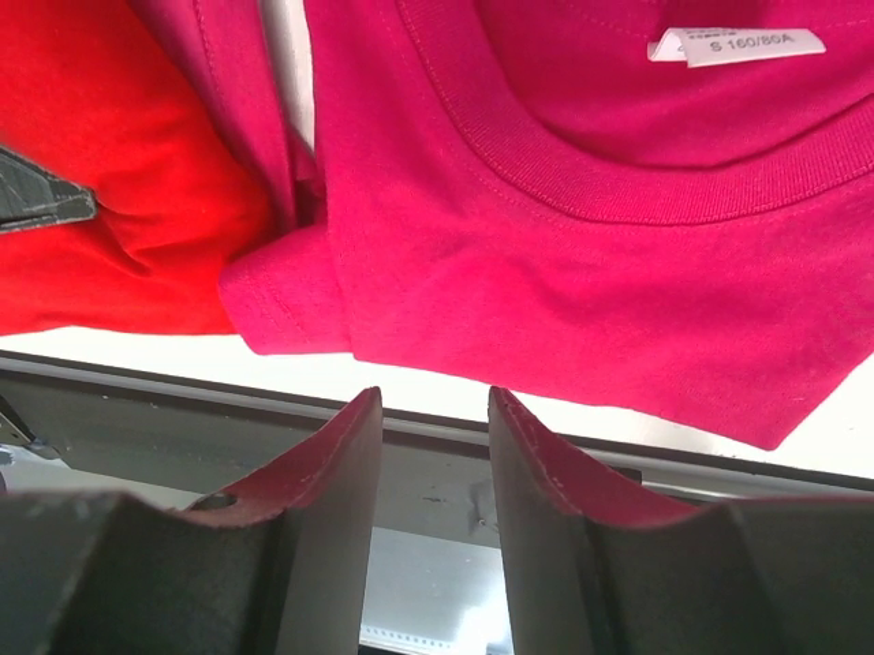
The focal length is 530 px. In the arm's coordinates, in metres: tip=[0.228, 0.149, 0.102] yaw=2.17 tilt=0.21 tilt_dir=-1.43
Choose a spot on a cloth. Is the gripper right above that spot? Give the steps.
Cloth: at (571, 219)
Where the gripper would land: (470, 246)
Gap right in the image ≈ 0.034 m
Gap up in the image ≈ 0.022 m
Image right, in the arm's axes = (cos(yaw), sin(yaw)) = (cos(2.17), sin(2.17)) = (-0.564, 0.826)
Image up, in the arm's axes = (-sin(yaw), cos(yaw)) = (-0.826, -0.564)
Move = gap right · image right + gap up · image up = 0.034 · (-0.564, 0.826) + 0.022 · (-0.826, -0.564) = (-0.037, 0.016) m
Target = tip + move = (0.228, 0.149) + (-0.037, 0.016) = (0.191, 0.165) m
Length of the move = √((-0.037)² + 0.016²) = 0.040 m
Lined up (within 0.02 m)? 0.040 ≥ 0.02, so no
